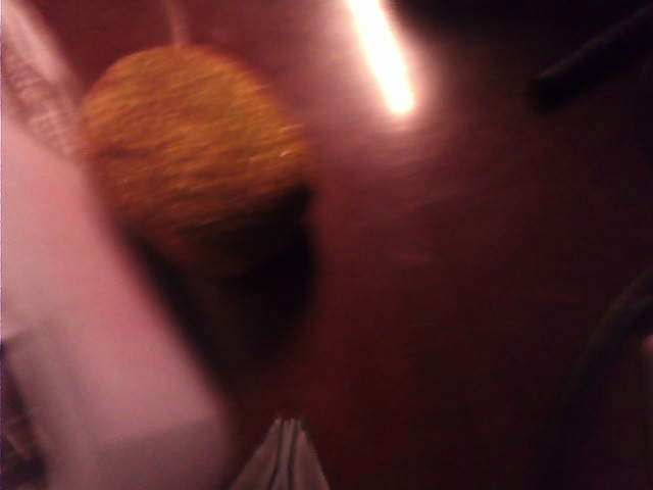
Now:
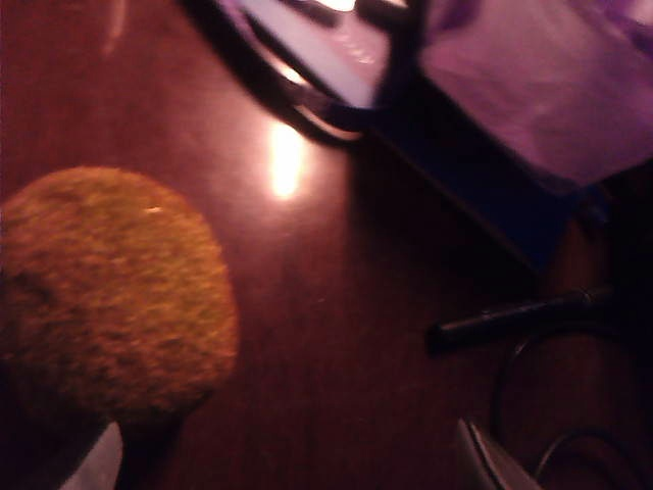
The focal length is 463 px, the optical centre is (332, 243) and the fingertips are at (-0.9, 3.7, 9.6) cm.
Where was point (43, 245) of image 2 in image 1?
[117, 120]
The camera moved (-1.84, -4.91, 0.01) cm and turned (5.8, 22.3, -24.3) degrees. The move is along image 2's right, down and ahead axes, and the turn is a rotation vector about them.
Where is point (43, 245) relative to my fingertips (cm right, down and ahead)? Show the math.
In image 1: (117, 120)
Lens distortion: small
Corrected for the turn = (117, 120) rotated by (-5.8, -22.3, 24.3) degrees = (-56, 2)
Parallax in y = 2 - 245 = -243 px
Pixels from centre = 2 - 243 = -241 px
Depth = (focal length * move down - pixels from centre * move ahead) / parallax = (463 * (-4.91) - (-241) * 0.01) / (-243) = (-2273.33 - (-2.41)) / (-243) = -2270.92 / (-243) = 9.3 cm
Right of the camera = (x - centre x) * depth / focal length = (43 - 332) * 9.3 / 463 = -5.8 cm
Down from the camera = (y - centre y) * depth / focal length = (245 - 243) * 9.3 / 463 = 0.0 cm
From the fingertips = (right, down, depth) - fingertips = (-5.8, 0.0, 9.3) - (-0.9, 3.7, 9.6) = (-4.9, -3.7, -0.3) cm
Is that point where the fingertips would close? no
